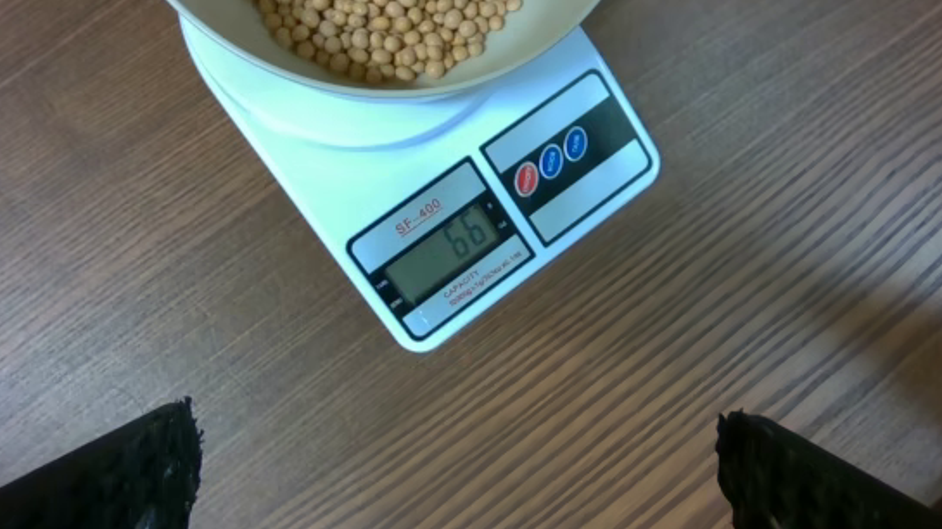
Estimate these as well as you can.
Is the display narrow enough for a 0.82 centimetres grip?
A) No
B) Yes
A)
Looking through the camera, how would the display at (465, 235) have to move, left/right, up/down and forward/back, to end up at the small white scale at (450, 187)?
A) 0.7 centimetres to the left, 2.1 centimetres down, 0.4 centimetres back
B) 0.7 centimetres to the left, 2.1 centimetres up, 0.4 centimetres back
B)
